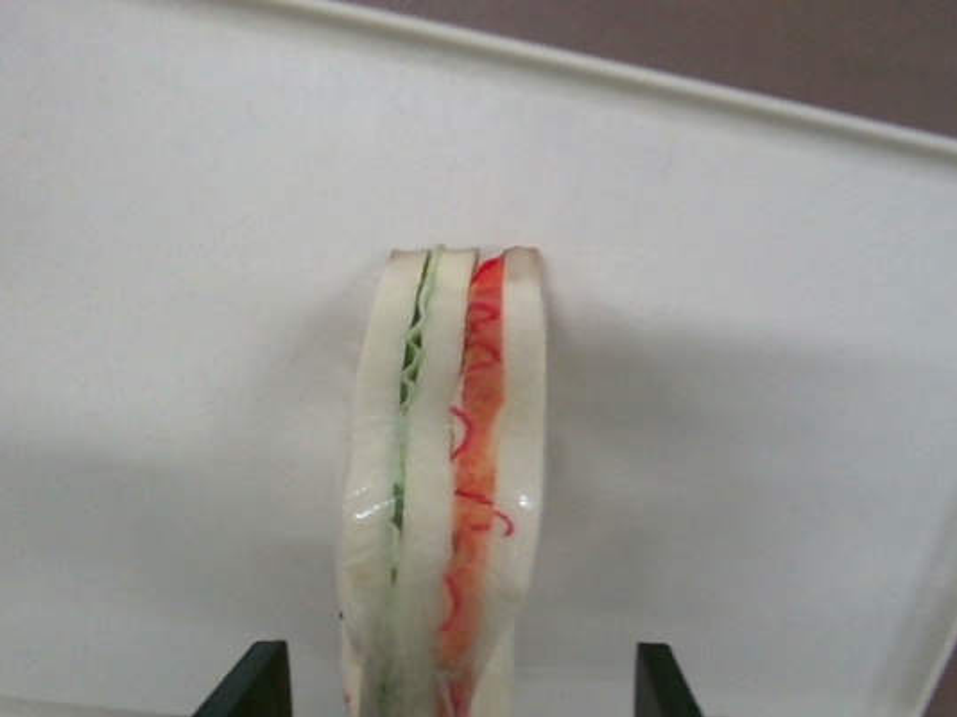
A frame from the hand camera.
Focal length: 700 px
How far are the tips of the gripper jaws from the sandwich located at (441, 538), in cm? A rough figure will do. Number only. 3
